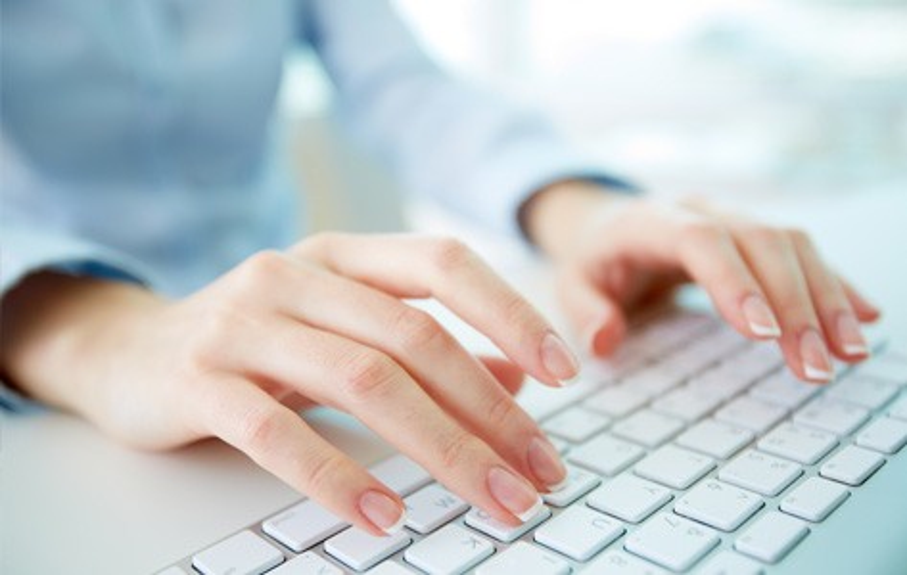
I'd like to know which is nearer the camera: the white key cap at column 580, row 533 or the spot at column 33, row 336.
the white key cap at column 580, row 533
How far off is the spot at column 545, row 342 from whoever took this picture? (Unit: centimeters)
31.0 cm
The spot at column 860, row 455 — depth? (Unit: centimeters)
29.9 cm
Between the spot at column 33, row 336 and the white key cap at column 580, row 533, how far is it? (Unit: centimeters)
16.0 cm
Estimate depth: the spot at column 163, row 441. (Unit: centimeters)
32.1 cm
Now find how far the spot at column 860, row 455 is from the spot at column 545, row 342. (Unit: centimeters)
7.2 cm
